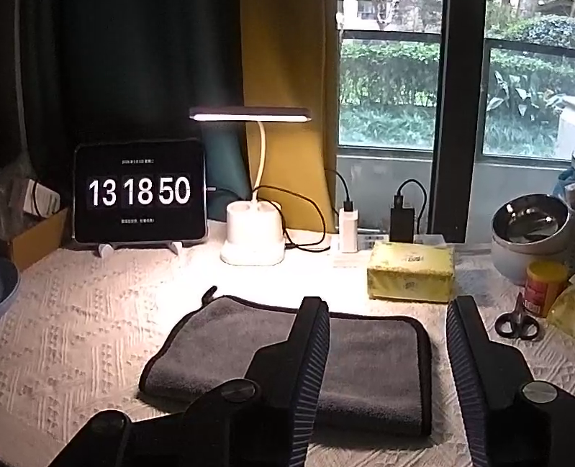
> Can you measure the tissue pack located at x=411, y=272 to the lamp located at x=253, y=225?
(1) 43.7 centimeters (2) 28.0 centimeters
(2)
> Relative to the tissue pack located at x=411, y=272, how far back does the clock located at x=139, y=193 sit?
(1) 117.8 centimeters (2) 18.2 centimeters (3) 33.9 centimeters (4) 63.2 centimeters
(2)
> More than 100 centimeters between the camera and the lamp located at x=253, y=225?
(1) Yes (2) No
(2)
> Point x=313, y=454 or the towel located at x=350, y=369, which one's closer?
(1) point x=313, y=454 (2) the towel located at x=350, y=369
(1)
> How much distance separates the camera from point x=85, y=29?
(1) 128.2 centimeters (2) 71.1 centimeters
(2)
> Guess how far point x=232, y=225 is from the lens.
(1) 74.4 centimeters (2) 45.7 centimeters (3) 121.0 centimeters (4) 197.0 centimeters
(1)
> Give the depth of point x=473, y=50 relative to the camera.
(1) 389.8 centimeters (2) 217.2 centimeters (3) 67.5 centimeters (4) 121.0 centimeters
(3)
